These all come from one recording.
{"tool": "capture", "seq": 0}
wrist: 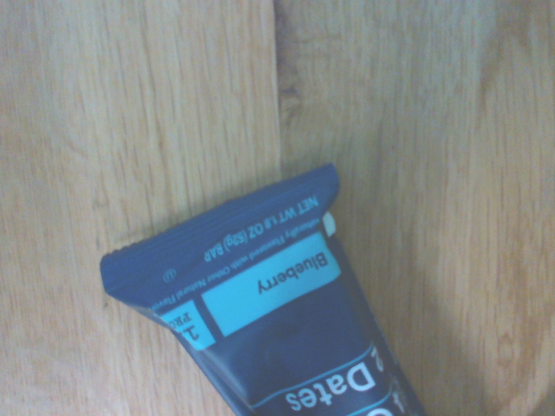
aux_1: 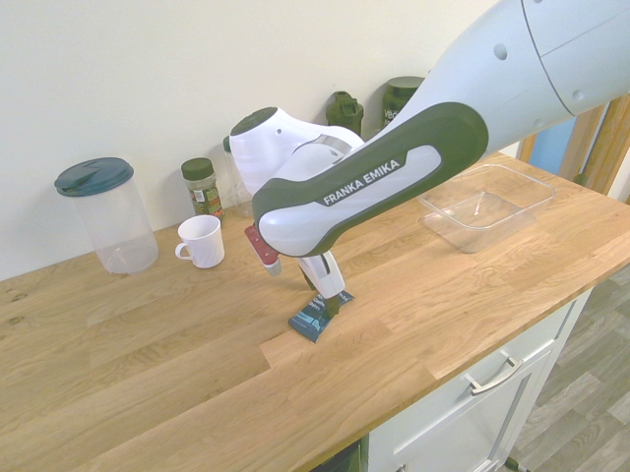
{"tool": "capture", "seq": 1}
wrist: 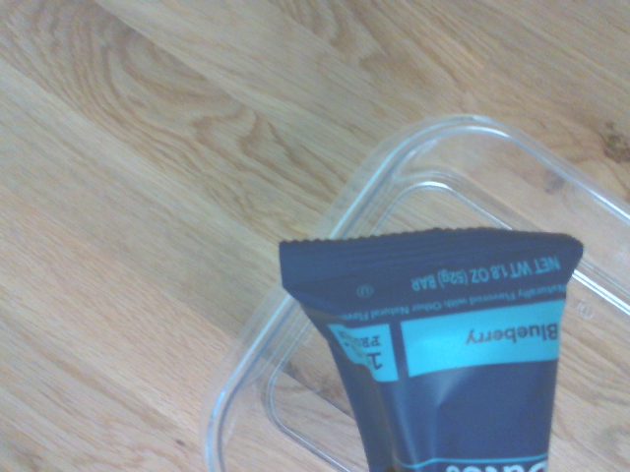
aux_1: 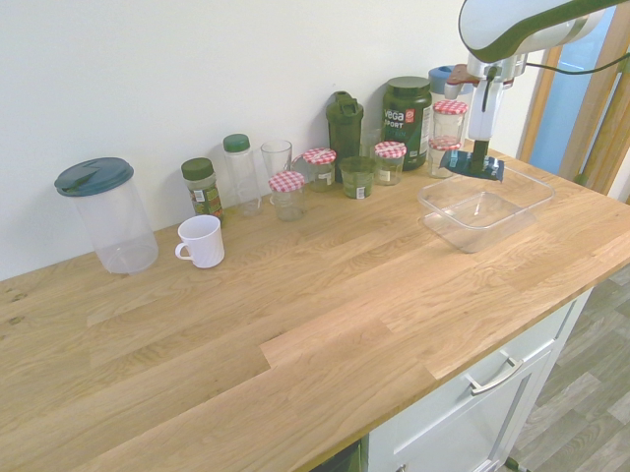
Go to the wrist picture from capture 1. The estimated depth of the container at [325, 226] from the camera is 12 in.
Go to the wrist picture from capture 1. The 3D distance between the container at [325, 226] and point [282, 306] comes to 2 in.
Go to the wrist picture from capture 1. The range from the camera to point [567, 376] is 12 in.
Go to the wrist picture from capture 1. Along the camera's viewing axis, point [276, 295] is 12 in out.
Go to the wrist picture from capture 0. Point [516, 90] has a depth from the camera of 5 in.
